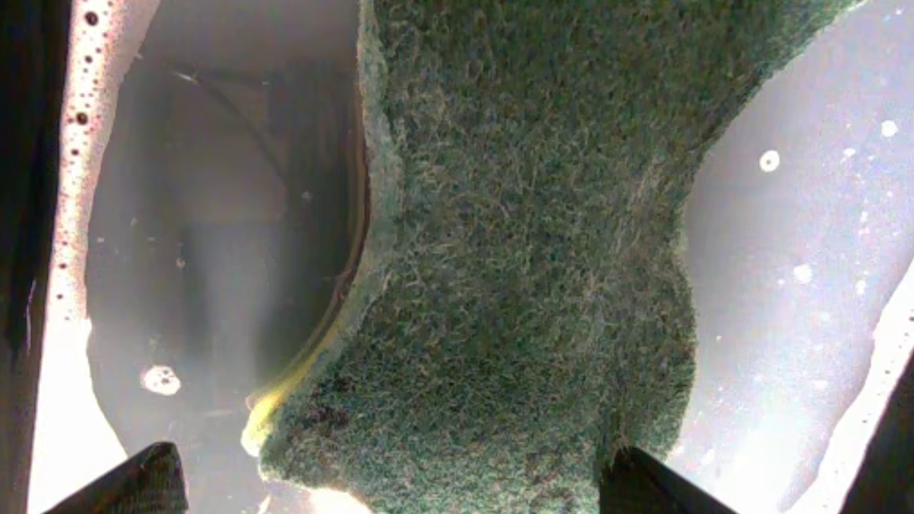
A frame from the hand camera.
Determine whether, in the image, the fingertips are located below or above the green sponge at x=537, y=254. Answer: Below
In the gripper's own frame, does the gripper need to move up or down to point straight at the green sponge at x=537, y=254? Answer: Up
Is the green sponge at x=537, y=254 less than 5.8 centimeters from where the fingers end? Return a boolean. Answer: True
